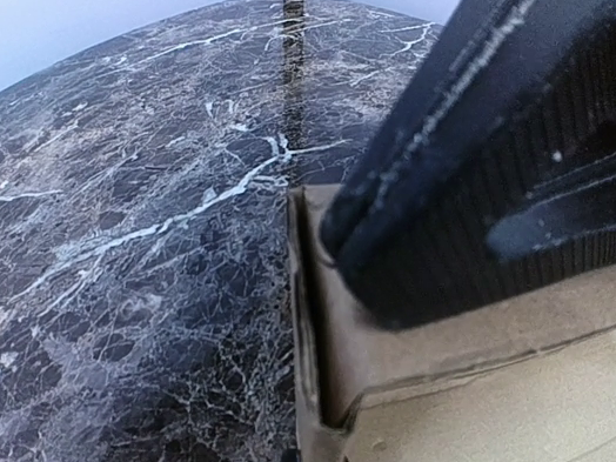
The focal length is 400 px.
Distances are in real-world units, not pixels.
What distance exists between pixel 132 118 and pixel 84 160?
0.059 meters

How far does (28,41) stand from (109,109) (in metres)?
0.241

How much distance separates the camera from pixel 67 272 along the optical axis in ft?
0.608

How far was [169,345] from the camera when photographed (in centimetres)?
16.0

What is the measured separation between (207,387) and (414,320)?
0.124 meters

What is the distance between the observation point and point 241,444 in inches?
5.21

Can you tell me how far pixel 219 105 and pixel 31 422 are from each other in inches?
10.06

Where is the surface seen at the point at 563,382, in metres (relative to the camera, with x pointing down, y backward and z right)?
(0.066, -0.146, 0.115)

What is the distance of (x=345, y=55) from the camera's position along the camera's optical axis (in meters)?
0.384

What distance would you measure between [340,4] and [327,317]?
24.04 inches

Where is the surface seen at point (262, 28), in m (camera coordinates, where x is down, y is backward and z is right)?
(-0.244, -0.445, -0.054)

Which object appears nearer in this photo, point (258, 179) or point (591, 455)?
point (591, 455)

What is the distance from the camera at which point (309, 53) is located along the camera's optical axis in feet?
1.262

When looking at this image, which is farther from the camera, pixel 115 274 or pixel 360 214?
pixel 115 274

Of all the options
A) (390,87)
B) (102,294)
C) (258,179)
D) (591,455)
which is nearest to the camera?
(591,455)

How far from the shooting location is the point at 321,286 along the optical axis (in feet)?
0.203

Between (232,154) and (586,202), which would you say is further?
(232,154)

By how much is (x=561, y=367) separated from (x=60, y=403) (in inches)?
8.73

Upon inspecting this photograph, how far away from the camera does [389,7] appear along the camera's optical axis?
0.610 meters

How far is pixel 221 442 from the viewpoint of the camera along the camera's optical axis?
0.435 feet

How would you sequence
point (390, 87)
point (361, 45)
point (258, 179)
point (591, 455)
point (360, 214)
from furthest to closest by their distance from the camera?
point (361, 45) > point (390, 87) > point (258, 179) > point (591, 455) > point (360, 214)

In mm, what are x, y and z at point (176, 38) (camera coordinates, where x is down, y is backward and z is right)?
(-232, -430, -156)

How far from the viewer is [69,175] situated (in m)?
0.243
